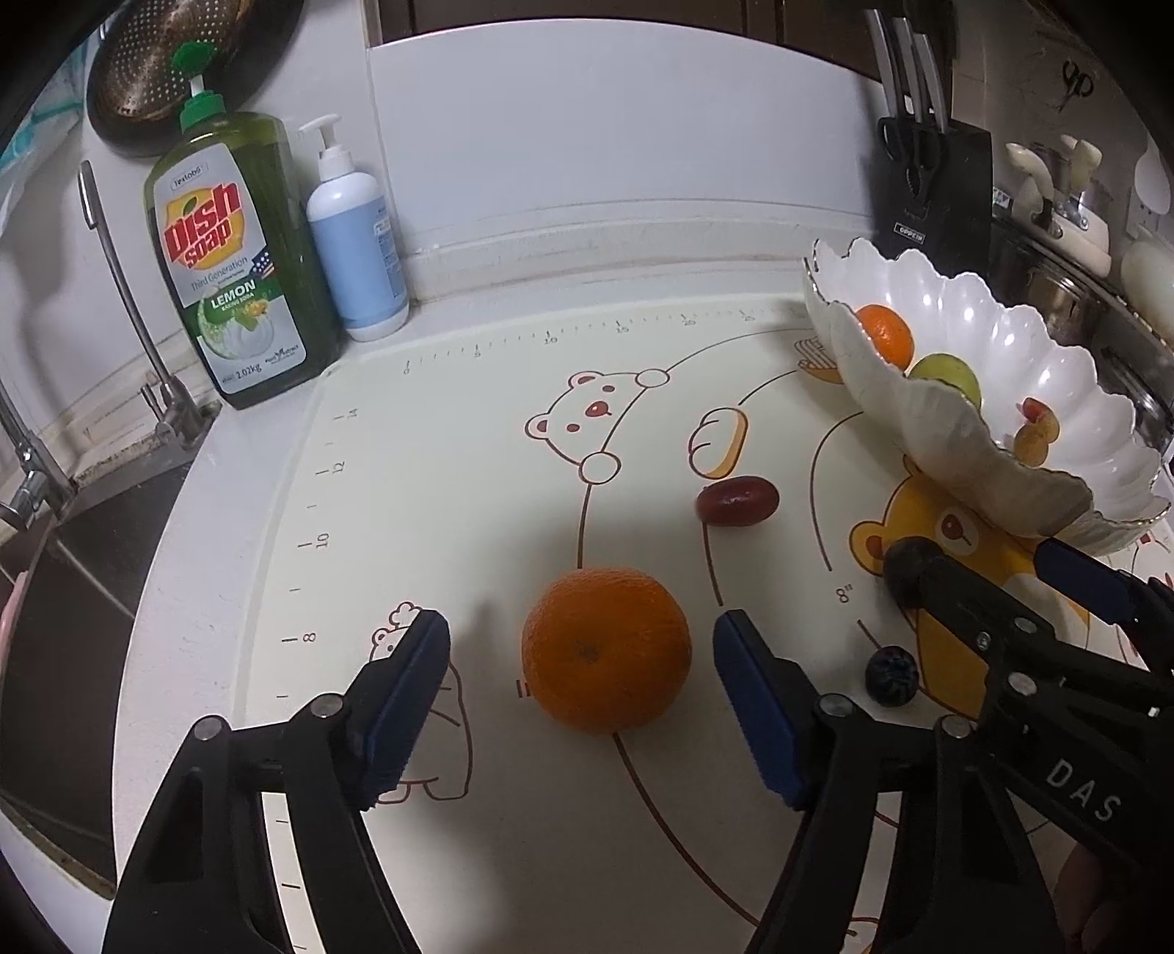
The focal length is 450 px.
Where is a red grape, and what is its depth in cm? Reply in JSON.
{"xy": [736, 500], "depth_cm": 16.9}
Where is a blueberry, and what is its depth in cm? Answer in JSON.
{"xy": [890, 676], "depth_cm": 11.5}
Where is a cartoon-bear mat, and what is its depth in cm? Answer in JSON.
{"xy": [456, 456], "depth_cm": 21.6}
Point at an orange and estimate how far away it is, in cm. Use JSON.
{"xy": [606, 650], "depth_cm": 10.9}
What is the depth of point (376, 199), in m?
0.247
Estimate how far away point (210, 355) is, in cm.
23.3
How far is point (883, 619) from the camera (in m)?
0.142
